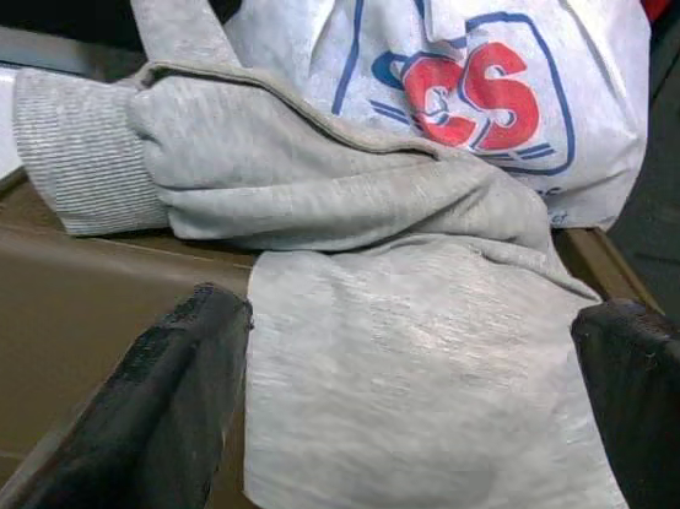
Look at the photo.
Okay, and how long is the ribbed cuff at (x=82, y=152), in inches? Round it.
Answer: 3 in.
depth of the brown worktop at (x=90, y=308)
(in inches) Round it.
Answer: 9 in.
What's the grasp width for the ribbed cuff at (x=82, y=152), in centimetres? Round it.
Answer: 5 cm.
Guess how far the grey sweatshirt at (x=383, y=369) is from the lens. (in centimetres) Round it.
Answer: 22 cm.
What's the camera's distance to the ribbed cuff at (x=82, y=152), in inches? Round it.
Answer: 8 in.
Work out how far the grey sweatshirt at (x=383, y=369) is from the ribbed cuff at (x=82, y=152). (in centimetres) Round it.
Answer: 16 cm.
